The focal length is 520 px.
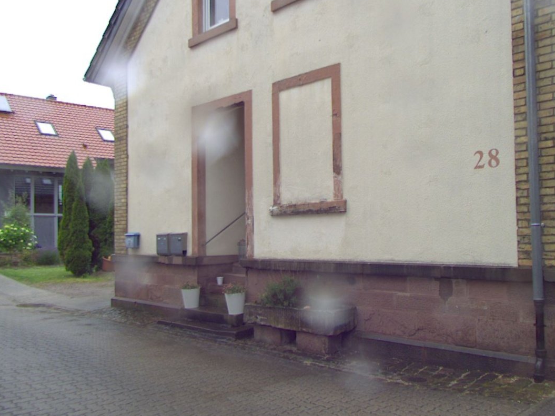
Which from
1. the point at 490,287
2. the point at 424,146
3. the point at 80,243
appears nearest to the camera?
the point at 490,287

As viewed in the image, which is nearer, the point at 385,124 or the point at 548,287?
the point at 548,287

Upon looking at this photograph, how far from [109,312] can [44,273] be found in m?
10.1

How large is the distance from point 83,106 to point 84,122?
7.86 ft

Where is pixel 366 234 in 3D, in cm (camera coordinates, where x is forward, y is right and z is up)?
(715, 121, -34)

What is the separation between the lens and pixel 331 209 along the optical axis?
7.49m

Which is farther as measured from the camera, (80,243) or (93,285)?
(80,243)

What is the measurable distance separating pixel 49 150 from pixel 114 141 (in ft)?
62.7

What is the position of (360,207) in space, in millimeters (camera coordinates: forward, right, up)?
(7213, 1133, 6)

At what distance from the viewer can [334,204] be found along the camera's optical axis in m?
7.41

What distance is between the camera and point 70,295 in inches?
542

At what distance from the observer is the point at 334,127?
7521 millimetres

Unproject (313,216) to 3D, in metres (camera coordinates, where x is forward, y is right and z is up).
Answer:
(7.78, 0.54, -0.12)

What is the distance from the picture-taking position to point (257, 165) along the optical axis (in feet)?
28.3

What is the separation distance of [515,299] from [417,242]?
1312 millimetres

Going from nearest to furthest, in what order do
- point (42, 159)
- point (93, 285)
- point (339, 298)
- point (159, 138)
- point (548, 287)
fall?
point (548, 287) < point (339, 298) < point (159, 138) < point (93, 285) < point (42, 159)

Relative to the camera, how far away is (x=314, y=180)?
7793 mm

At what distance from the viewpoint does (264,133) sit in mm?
8529

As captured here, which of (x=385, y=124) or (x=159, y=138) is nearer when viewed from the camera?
(x=385, y=124)

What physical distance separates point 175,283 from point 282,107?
3999 mm

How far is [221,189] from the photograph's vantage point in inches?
399

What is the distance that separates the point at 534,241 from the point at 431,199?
1.27 m

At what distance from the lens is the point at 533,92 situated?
18.4 feet
